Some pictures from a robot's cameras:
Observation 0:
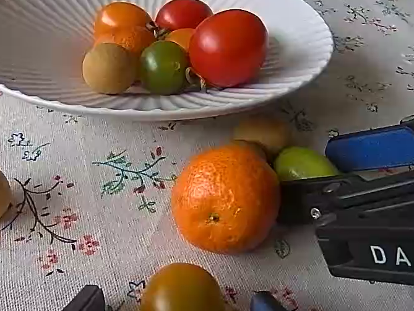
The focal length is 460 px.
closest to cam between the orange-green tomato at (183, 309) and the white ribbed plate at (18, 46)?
the orange-green tomato

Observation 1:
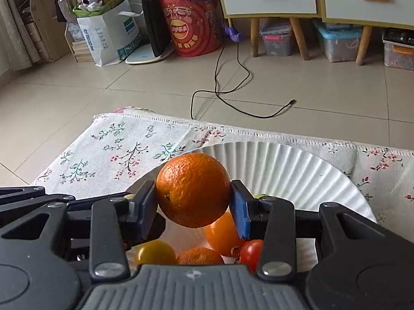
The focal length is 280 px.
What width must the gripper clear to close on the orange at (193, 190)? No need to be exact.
0.03 meters

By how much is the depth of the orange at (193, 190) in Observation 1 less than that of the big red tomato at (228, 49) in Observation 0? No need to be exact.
0.09 meters

